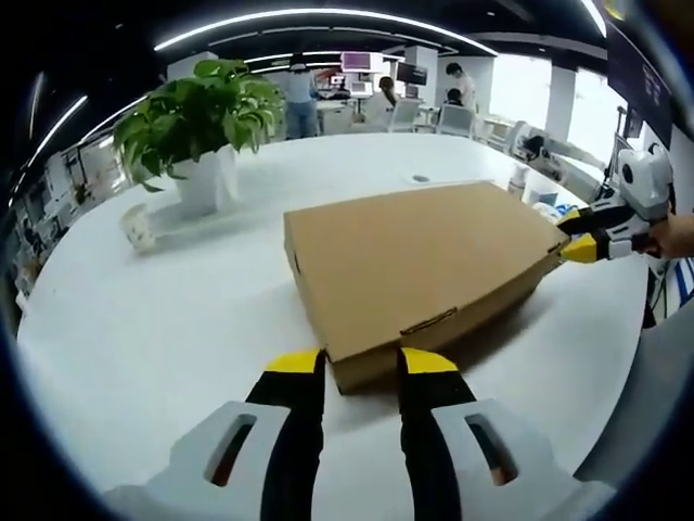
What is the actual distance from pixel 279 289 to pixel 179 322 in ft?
0.458

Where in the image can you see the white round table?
[164, 326]

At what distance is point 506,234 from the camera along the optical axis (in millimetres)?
191

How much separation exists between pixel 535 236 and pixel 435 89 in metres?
7.085

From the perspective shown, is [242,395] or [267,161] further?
[267,161]

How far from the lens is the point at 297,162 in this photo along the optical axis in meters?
0.621

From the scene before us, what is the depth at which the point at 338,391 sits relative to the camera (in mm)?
169

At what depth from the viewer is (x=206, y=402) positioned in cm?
14.4

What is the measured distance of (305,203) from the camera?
41.7 cm

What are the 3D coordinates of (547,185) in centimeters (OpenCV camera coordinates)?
(71.0, -24.9, 61.2)

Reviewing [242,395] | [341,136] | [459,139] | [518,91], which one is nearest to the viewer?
[242,395]

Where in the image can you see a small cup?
(138,228)

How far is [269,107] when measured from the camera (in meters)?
0.397

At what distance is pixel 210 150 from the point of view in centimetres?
32.0

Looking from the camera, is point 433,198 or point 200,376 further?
point 433,198

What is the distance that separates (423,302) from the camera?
5.36 inches

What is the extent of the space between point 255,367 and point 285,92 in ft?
9.140

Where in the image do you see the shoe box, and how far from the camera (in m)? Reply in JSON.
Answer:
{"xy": [418, 266], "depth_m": 0.159}

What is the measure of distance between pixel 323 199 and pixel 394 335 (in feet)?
1.168

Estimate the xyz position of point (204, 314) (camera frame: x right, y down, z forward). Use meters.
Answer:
(-0.180, 0.074, 0.221)
